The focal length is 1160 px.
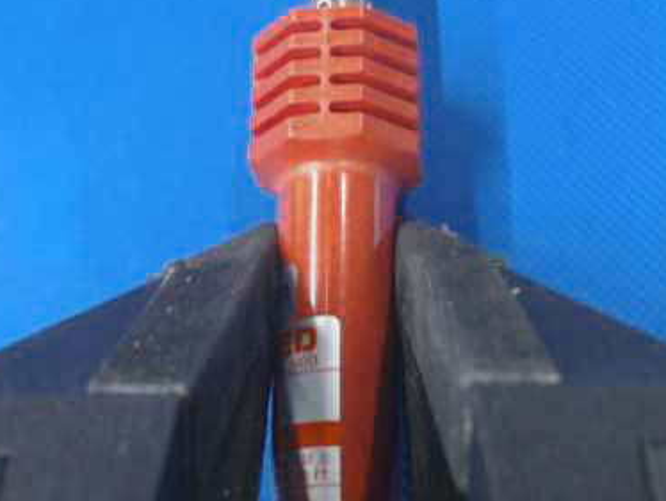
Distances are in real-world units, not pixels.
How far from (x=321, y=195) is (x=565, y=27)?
38 millimetres

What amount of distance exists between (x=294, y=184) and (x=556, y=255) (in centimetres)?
3.4

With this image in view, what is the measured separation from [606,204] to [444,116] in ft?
0.080

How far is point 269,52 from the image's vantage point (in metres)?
0.154

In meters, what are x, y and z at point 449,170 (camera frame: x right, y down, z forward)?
(0.015, -0.010, 0.146)

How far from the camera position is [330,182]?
0.146 meters

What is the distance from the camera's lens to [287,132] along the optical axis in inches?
5.72

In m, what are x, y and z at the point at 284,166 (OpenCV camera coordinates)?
(-0.006, -0.011, 0.149)

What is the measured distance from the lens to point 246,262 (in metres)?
0.127

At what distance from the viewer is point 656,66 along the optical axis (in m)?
0.143

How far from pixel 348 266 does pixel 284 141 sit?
1.8 centimetres

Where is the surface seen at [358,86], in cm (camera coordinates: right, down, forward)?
(0.3, -2.1, 14.6)

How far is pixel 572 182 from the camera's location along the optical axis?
0.462 ft

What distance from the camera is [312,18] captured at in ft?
0.498

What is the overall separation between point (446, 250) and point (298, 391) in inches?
1.06

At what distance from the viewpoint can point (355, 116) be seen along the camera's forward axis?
14.5cm

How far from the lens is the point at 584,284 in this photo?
136mm
